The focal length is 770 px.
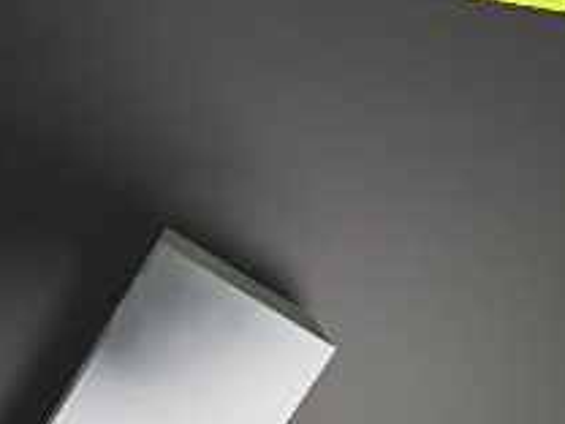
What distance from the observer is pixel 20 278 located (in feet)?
0.835

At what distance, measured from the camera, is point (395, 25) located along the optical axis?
263 mm

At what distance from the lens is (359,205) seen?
0.267m

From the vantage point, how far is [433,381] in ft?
0.906

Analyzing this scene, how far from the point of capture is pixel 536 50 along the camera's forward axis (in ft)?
0.885
